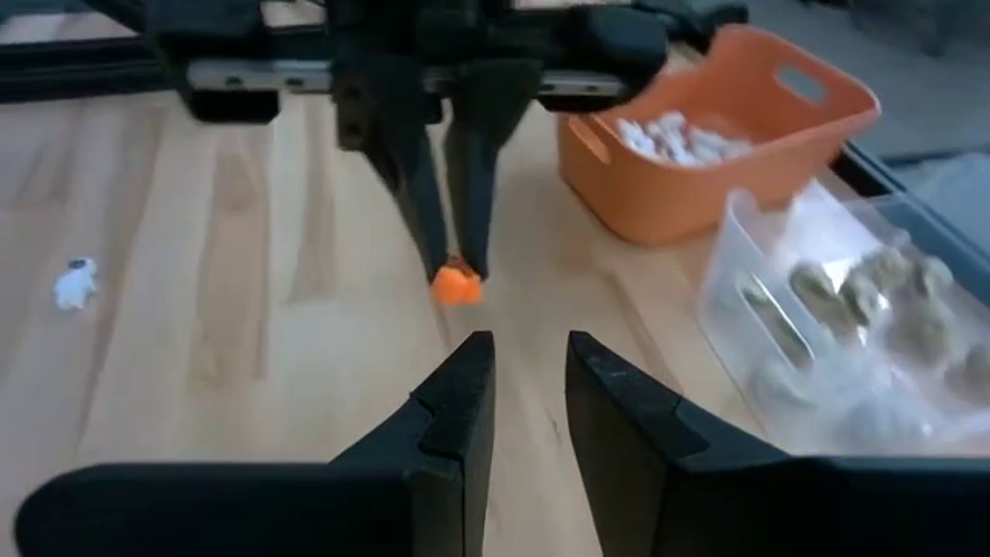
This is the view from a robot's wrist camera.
Which way should I jog the tool to line it up with the orange bin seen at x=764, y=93, left or right?
Right.
Along the gripper frame's vertical axis, how far is the orange bin from where the gripper points? Roughly is fine.
Up by 5 cm.
How far is the small white scrap seen at x=73, y=288 from the end of the gripper fingers? Roughly is fine.
Approximately 32 cm.
